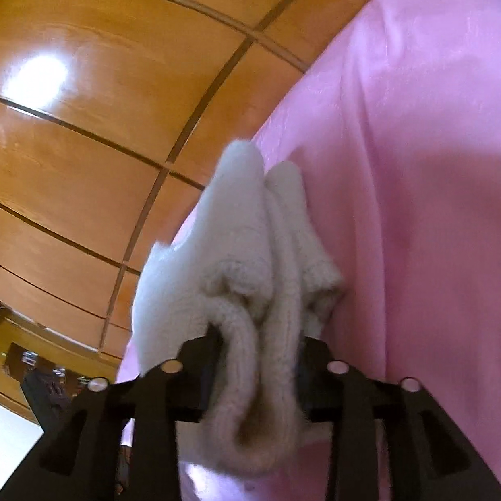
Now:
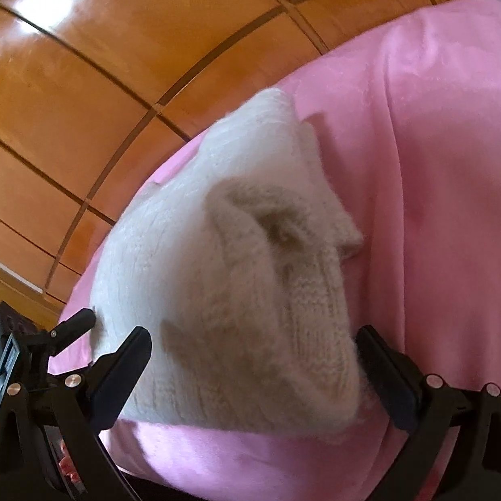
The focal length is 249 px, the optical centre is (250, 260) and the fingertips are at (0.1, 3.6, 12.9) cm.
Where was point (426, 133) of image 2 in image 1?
[406, 137]
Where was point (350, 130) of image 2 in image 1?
[333, 156]
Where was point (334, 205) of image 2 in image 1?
[311, 248]
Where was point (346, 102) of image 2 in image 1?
[329, 124]
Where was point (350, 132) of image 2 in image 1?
[333, 158]
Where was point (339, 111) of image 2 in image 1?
[324, 136]
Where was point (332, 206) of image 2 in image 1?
[309, 250]
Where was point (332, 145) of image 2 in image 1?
[317, 178]
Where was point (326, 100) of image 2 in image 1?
[312, 126]
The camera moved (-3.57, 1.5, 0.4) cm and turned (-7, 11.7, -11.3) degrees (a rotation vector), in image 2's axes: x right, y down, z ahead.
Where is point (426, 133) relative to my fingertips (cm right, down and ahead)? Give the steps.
In image 1: (406, 137)
Lens distortion: too large to triangulate
Estimated depth: about 11.9 cm
Right of the camera: about 11.9 cm
Down from the camera: about -8.5 cm
Offset = (right, down, depth) - fingertips = (11.9, -8.5, 11.9) - (0.1, 3.6, 12.9) = (11.8, -12.1, -1.0) cm
Between the fingers? no
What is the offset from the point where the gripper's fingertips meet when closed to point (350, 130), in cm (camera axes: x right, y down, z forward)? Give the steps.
In image 1: (333, 156)
Lens distortion: too large to triangulate
Estimated depth: about 17.3 cm
Right of the camera: about 8.2 cm
Down from the camera: about -10.7 cm
Offset = (right, down, depth) - fingertips = (8.2, -10.7, 17.3) - (0.1, 3.6, 12.9) = (8.1, -14.3, 4.4) cm
Between the fingers? no
